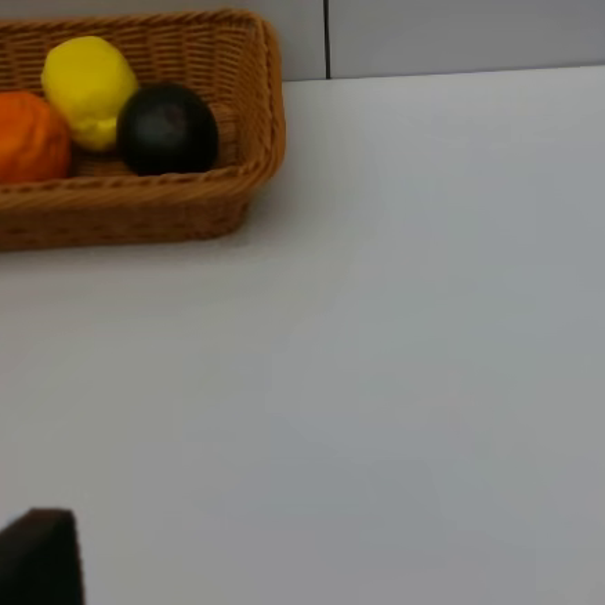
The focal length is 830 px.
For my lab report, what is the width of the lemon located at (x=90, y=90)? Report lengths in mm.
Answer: about 55 millimeters
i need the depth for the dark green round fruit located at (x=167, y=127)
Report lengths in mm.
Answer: about 511 millimeters
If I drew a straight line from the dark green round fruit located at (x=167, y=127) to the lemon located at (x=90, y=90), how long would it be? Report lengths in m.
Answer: about 0.062 meters
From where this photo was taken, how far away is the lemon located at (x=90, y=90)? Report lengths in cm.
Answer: about 52.9 centimeters
